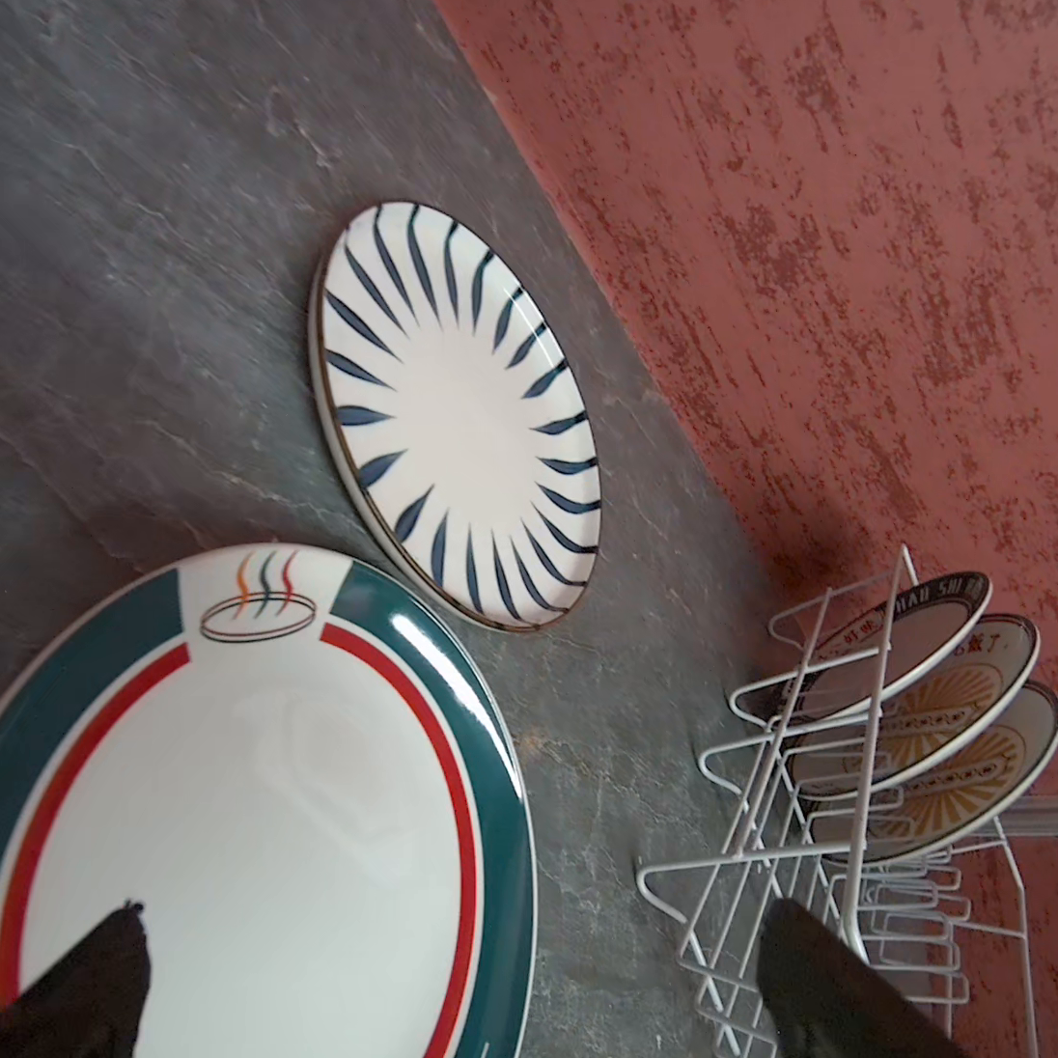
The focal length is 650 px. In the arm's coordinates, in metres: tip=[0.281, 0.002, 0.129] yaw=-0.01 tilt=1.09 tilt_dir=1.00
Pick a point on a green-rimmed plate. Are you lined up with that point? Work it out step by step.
Green-rimmed plate: pixel (245, 755)
Spot straight below the gripper: (114, 905)
Error right in the image ≈ 0.027 m
Error up in the image ≈ 0.037 m
Image right, in the arm's axes = (cos(yaw), sin(yaw)) = (cos(-0.01), sin(-0.01)) = (1.000, -0.010)
Image up, in the arm's axes = (-sin(yaw), cos(yaw)) = (0.010, 1.000)
Move = error right * image right + error up * image up = 0.027 * (1.000, -0.010) + 0.037 * (0.010, 1.000) = (0.027, 0.037) m
New position = tip + move = (0.281, 0.002) + (0.027, 0.037) = (0.308, 0.039) m
Length of the move = sqrt(0.027^2 + 0.037^2) = 0.046 m
Lined up (within 0.02 m)? 0.046 >= 0.02, so no
